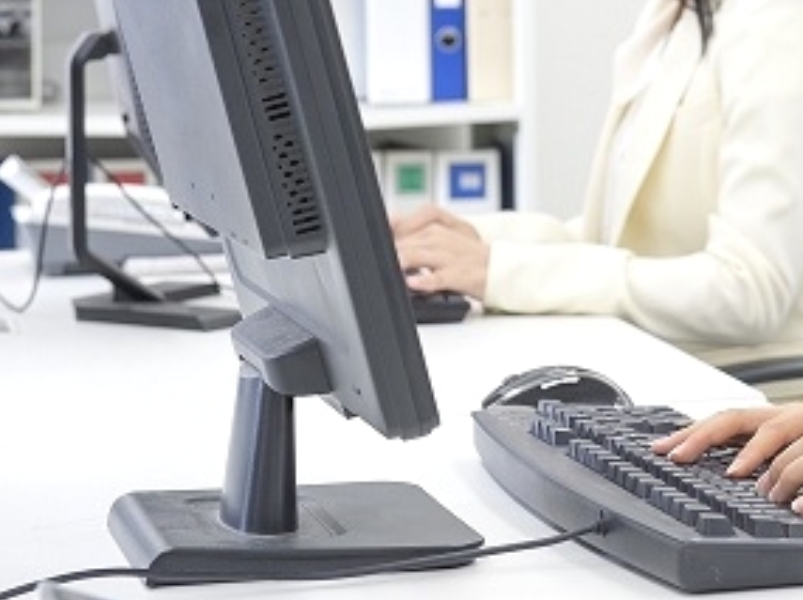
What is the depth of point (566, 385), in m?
1.659
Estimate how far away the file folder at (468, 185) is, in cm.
345.5
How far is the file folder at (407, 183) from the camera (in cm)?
343.2
